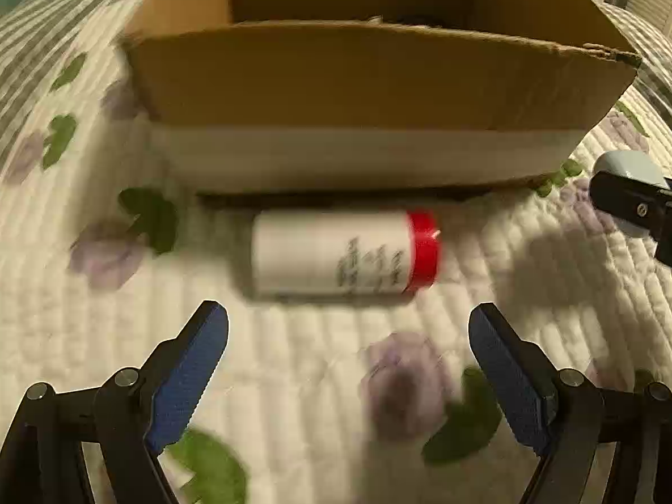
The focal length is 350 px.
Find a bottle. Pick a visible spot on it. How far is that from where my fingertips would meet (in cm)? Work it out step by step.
Where the fingertips would meet: pixel (347, 303), depth ≈ 13.1 cm
Bottle: pixel (343, 253), depth ≈ 13.5 cm
Forward = object depth - fingertip depth = 13.5 - 13.1 = 0.4 cm
Right of the fingertips ≈ -0.2 cm
Down from the fingertips ≈ -1.9 cm
Straight-line distance = sqrt(forward^2 + right^2 + down^2) = sqrt(0.4^2 + (-0.2)^2 + (-1.9)^2) = 2.0 cm
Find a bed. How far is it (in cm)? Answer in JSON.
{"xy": [77, 322], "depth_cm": 11.1}
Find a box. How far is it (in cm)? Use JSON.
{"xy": [361, 79], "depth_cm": 10.8}
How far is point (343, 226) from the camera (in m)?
0.141
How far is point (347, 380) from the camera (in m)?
0.130
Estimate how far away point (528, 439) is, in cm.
6.1
